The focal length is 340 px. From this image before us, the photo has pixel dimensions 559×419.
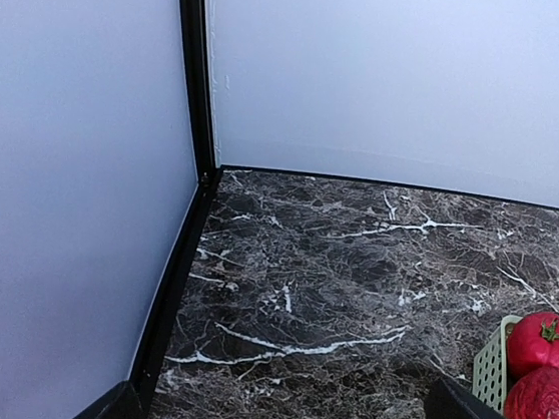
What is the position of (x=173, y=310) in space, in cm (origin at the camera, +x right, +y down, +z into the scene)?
(-12.9, 12.2, 39.3)

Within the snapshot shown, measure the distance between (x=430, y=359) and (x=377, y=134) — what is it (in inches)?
14.43

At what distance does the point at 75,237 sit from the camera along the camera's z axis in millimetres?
253

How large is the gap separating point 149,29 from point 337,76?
28.6cm

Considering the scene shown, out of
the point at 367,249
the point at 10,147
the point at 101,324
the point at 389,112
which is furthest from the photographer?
the point at 389,112

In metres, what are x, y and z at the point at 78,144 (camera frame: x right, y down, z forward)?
(-0.167, -0.055, 0.250)

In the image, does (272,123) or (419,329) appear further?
(272,123)

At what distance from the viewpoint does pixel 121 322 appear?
0.33 meters

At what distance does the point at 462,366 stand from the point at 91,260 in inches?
16.66

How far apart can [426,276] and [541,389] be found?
0.843ft

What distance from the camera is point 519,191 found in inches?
23.18

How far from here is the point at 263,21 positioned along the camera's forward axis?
456 mm

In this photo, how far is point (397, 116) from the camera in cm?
53.3

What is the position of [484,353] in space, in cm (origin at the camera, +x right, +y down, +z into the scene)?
(23.5, 16.2, 32.0)

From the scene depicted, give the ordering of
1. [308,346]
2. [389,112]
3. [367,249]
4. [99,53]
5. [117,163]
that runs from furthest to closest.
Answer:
[389,112]
[367,249]
[308,346]
[117,163]
[99,53]

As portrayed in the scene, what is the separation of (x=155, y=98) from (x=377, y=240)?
363 mm

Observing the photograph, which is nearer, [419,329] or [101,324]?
[101,324]

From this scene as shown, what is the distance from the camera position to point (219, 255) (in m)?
0.46

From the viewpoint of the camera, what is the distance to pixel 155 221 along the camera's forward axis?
1.386ft

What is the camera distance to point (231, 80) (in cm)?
52.3

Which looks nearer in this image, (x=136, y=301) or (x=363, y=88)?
(x=136, y=301)

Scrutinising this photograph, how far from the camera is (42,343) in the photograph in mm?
202

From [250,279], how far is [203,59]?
0.34 metres
